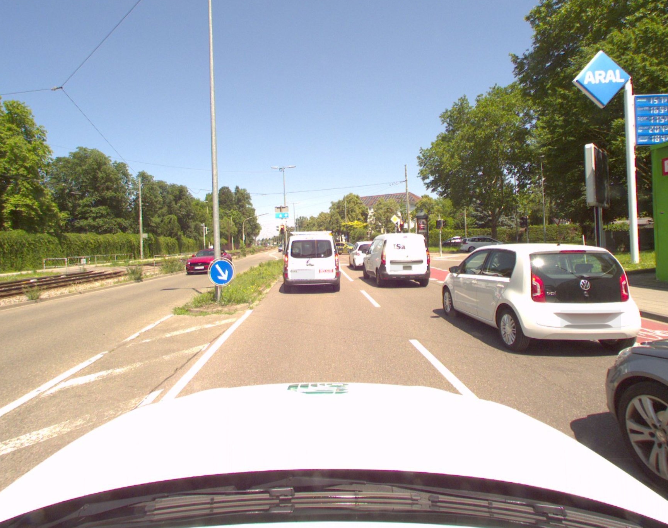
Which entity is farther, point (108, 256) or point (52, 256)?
point (108, 256)

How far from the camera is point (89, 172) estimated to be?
44.0 m

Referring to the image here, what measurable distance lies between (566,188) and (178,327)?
24.4 meters

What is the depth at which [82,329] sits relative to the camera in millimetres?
7024

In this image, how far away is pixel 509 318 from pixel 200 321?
544 centimetres

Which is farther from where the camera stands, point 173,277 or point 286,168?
point 286,168

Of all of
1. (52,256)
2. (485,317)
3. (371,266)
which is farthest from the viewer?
(52,256)

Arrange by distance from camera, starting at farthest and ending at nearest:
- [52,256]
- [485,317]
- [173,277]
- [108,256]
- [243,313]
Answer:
[108,256] > [52,256] > [173,277] > [243,313] > [485,317]

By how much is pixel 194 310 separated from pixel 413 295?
582 centimetres

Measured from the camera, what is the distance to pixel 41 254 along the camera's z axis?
28.9m

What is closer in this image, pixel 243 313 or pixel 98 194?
pixel 243 313

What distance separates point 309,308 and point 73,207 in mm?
53038

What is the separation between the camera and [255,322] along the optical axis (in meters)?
7.23

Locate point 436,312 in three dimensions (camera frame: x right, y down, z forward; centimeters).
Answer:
(213, 99, 816)

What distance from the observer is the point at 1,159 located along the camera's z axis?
28.1 m

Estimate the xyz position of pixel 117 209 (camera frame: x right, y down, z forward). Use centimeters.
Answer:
(-3011, -744, 4971)

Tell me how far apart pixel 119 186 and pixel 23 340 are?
46765 millimetres

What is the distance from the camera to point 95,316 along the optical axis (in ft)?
27.0

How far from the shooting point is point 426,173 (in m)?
47.0

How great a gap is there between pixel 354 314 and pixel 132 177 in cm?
4907

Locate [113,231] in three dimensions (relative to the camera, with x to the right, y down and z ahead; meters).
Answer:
(-27.78, -4.01, 45.31)

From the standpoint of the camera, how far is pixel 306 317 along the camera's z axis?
761cm

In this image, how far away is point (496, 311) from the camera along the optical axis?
585 centimetres
